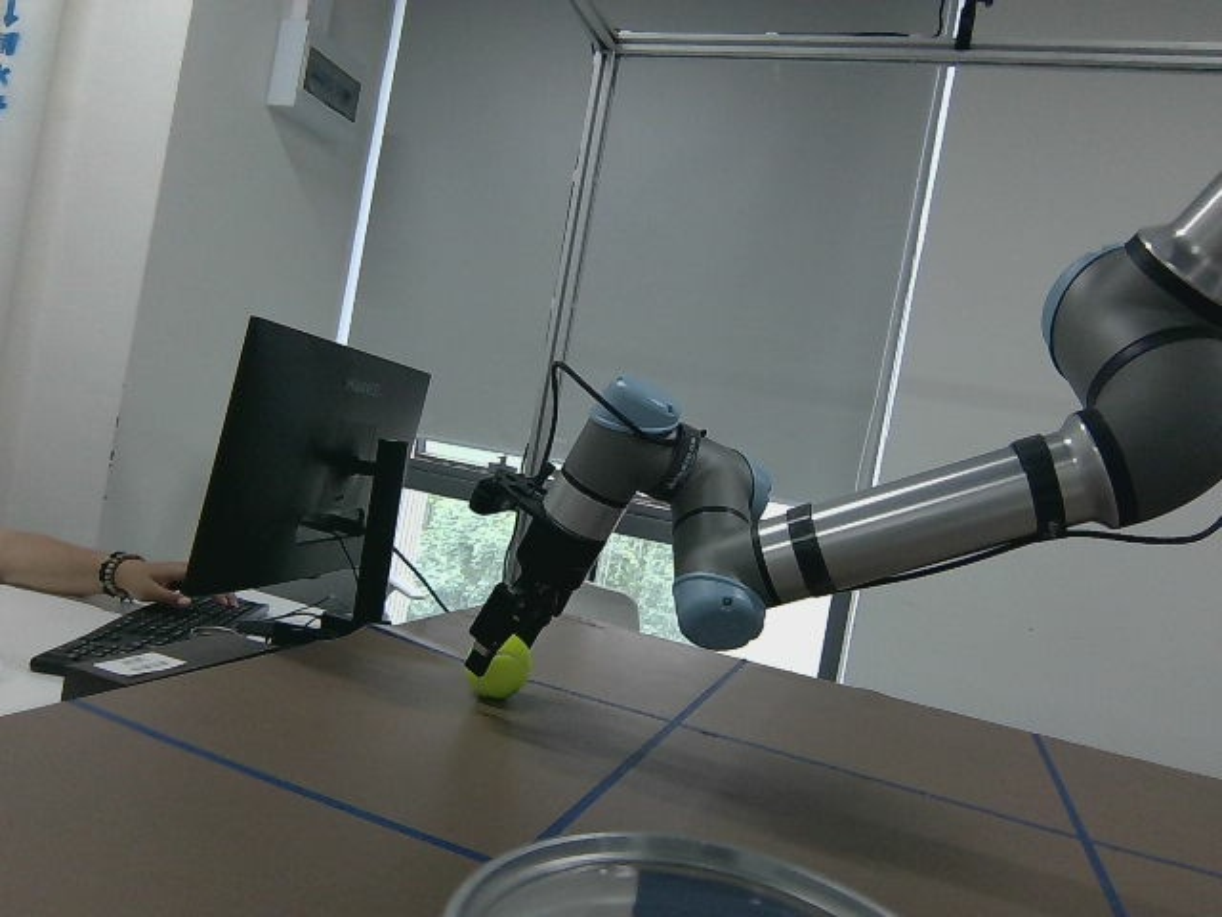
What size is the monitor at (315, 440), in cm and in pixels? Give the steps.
True size: about 31.3 cm
Edges: (285, 584), (335, 345)
Apparent size = sqrt((335 - 285)^2 + (584 - 345)^2) = 244 px
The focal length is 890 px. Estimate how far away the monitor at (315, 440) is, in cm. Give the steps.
Distance = focal length * true size / apparent size = 890 * 31.3 / 244 = 114.2 cm
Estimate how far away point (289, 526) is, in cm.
111.2
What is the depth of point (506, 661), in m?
0.892
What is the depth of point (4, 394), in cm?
205.4
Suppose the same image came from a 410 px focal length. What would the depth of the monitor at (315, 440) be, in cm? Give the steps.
Distance = focal length * true size / apparent size = 410 * 31.3 / 244 = 52.6 cm
